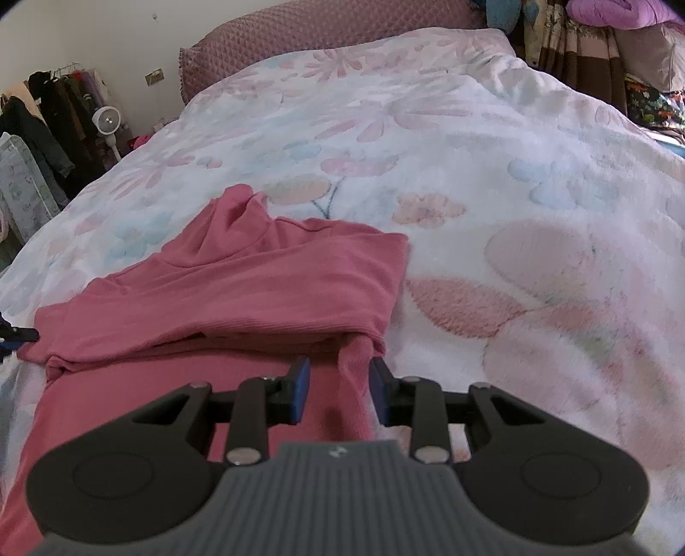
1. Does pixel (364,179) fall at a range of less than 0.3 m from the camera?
No
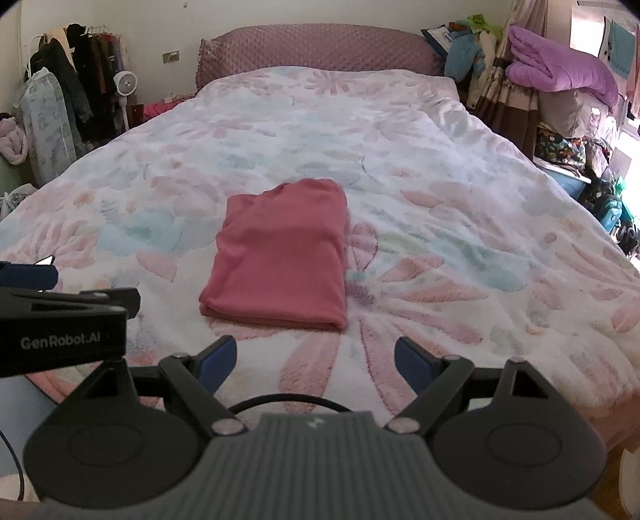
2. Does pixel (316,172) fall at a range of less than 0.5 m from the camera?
No
